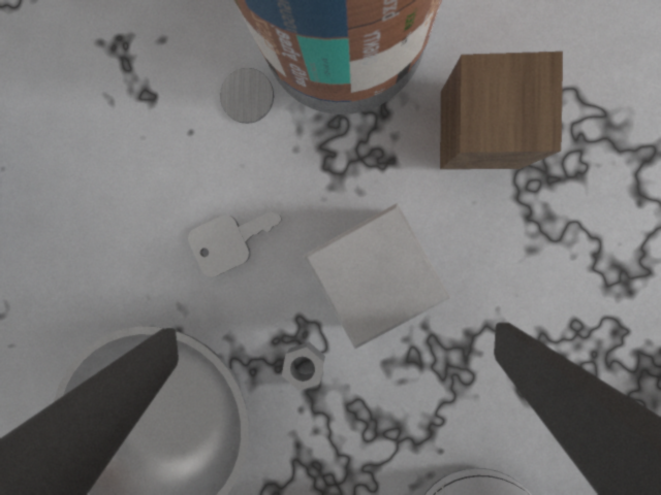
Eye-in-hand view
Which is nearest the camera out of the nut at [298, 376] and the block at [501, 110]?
The block

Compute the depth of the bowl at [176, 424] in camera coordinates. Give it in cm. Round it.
17 centimetres

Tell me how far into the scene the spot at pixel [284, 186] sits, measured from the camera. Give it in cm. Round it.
17 centimetres

